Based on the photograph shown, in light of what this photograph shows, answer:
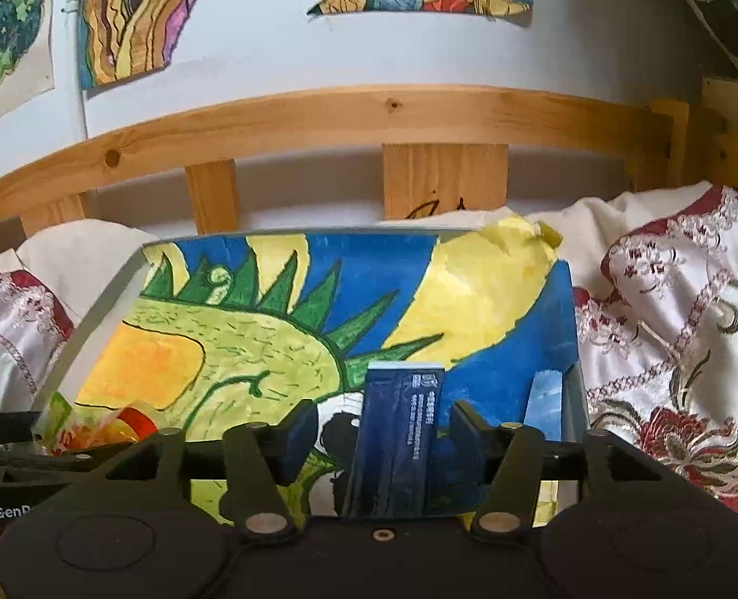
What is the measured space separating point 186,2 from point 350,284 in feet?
1.217

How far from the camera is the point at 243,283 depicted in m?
0.311

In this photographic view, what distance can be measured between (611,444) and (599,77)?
457 mm

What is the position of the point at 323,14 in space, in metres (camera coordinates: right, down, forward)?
(-0.050, -0.297, 0.334)

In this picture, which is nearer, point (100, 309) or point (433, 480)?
point (433, 480)

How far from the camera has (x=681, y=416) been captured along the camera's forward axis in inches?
6.03

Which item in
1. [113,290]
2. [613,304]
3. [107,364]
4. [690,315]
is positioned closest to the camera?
[690,315]

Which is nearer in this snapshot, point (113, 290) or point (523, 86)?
point (113, 290)

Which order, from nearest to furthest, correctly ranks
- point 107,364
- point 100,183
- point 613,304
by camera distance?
point 613,304, point 107,364, point 100,183

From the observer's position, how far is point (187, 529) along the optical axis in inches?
1.95

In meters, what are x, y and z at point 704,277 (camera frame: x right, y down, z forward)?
(0.192, -0.015, 0.168)

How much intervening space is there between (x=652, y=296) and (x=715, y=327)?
0.047m

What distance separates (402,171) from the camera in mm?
353

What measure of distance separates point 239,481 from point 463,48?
17.02 inches

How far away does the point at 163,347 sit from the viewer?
28.2cm

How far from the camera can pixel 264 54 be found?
352 millimetres

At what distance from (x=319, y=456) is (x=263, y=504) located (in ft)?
0.491

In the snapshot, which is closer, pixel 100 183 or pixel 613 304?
pixel 613 304

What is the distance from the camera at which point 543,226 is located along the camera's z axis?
0.776 ft

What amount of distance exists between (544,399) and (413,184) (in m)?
0.241

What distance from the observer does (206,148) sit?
33.5cm

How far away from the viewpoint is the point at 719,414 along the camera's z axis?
135 mm

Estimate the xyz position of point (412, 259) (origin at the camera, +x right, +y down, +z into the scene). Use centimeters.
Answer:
(3.1, -2.9, 28.7)
